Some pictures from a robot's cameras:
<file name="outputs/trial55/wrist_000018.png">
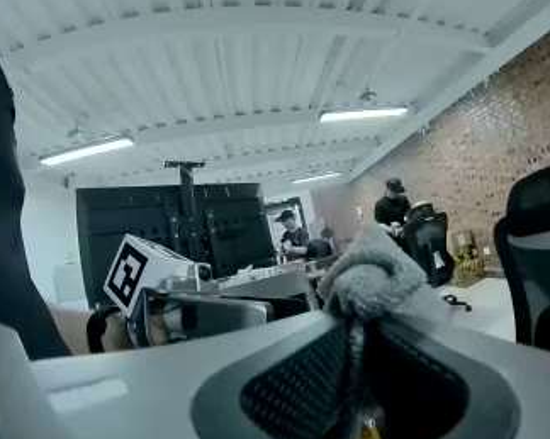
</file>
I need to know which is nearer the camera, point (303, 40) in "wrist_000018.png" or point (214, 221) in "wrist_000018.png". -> point (214, 221) in "wrist_000018.png"
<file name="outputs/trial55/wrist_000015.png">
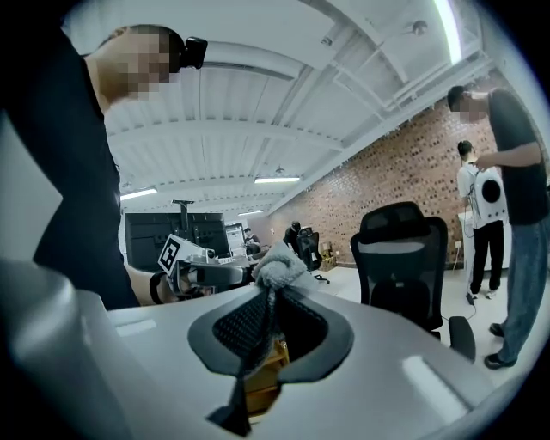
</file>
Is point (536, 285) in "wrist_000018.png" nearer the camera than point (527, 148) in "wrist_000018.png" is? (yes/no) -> yes
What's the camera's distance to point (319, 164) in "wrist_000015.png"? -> 10.6 feet
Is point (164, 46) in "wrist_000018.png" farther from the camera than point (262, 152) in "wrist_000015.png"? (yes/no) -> no
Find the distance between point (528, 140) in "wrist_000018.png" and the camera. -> 5.4 feet
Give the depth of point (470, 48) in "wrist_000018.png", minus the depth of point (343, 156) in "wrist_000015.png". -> -2.8 feet
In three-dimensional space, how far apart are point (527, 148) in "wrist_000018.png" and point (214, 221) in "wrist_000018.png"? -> 9.7 feet
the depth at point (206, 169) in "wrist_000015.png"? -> 8.3 feet
